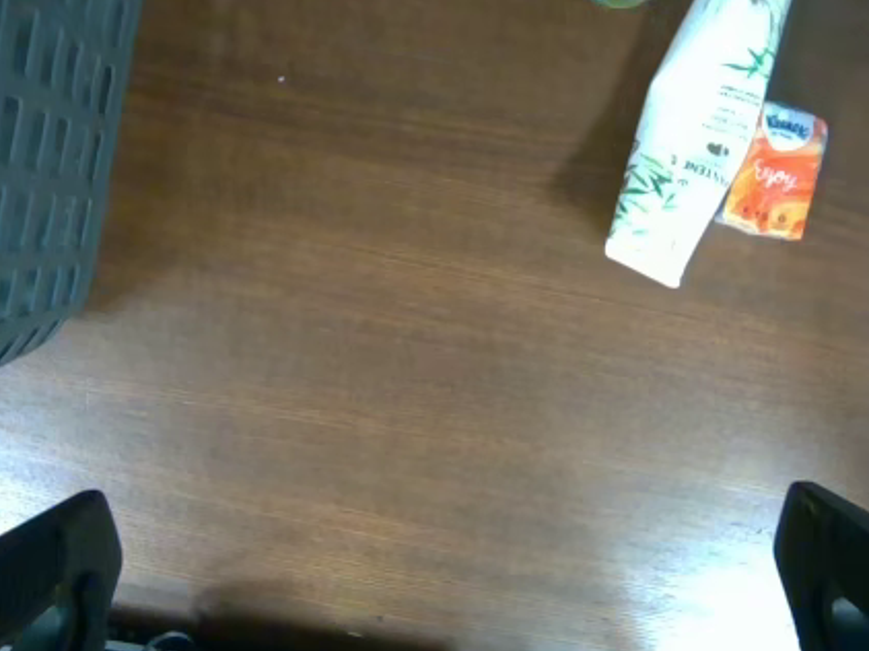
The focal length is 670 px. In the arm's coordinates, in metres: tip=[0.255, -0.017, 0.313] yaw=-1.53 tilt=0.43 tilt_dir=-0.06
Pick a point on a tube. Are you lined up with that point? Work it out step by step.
Tube: at (713, 73)
Going straight down, the gripper lands at: (429, 329)
Gap right in the picture ~ 0.163 m
Gap up in the picture ~ 0.152 m
Picture right, in the arm's axes = (cos(yaw), sin(yaw)) = (cos(-1.53), sin(-1.53)) = (0.041, -0.999)
Picture up, in the arm's axes = (-sin(yaw), cos(yaw)) = (0.999, 0.041)
Move = gap right * picture right + gap up * picture up = 0.163 * (0.041, -0.999) + 0.152 * (0.999, 0.041) = (0.159, -0.157) m
New position = tip + move = (0.255, -0.017) + (0.159, -0.157) = (0.414, -0.174) m
Distance to move = sqrt(0.159**2 + (-0.157)**2) = 0.223 m
Lined up (within 0.02 m)? 0.223 >= 0.02, so no
